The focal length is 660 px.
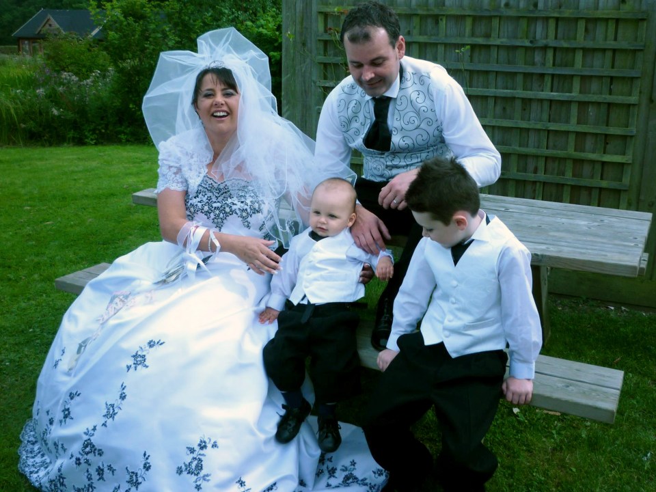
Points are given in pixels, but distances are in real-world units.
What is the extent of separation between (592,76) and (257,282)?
120 inches

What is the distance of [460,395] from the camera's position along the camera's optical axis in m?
2.31

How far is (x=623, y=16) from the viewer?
176 inches

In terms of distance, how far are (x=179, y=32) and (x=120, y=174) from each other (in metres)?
4.65

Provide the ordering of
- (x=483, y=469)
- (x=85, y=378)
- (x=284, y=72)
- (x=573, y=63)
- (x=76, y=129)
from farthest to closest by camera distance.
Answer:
(x=76, y=129) → (x=284, y=72) → (x=573, y=63) → (x=85, y=378) → (x=483, y=469)

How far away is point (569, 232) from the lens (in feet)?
10.2

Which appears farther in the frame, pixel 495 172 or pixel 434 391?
pixel 495 172

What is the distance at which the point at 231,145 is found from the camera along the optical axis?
10.6 ft

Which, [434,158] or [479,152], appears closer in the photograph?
[434,158]

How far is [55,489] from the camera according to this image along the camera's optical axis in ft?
8.96

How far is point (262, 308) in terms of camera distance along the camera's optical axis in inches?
118

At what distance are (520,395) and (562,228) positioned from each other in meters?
1.14

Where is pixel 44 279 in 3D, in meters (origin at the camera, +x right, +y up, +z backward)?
(-2.24, -0.27, -5.21)

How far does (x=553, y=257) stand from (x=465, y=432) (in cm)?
91

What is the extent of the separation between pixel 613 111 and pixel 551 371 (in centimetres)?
278

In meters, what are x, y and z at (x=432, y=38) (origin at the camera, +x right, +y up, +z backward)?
(0.82, 1.62, -5.17)

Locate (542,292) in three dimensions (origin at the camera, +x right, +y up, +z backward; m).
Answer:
(1.24, -0.27, -3.81)

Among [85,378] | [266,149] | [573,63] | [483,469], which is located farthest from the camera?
[573,63]

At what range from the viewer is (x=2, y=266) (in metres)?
5.49

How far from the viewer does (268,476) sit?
2.57 metres

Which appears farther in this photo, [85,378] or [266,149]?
[266,149]

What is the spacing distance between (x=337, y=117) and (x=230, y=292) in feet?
3.32

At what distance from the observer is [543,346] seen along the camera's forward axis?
412 centimetres
